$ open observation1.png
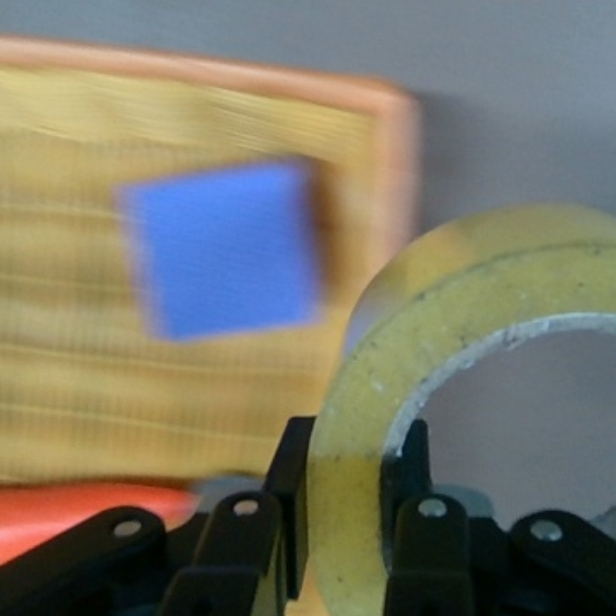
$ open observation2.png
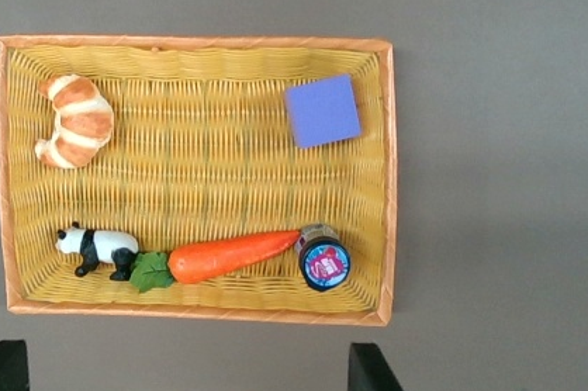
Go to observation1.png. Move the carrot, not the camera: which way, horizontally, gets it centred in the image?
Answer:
right
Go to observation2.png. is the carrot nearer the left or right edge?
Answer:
left
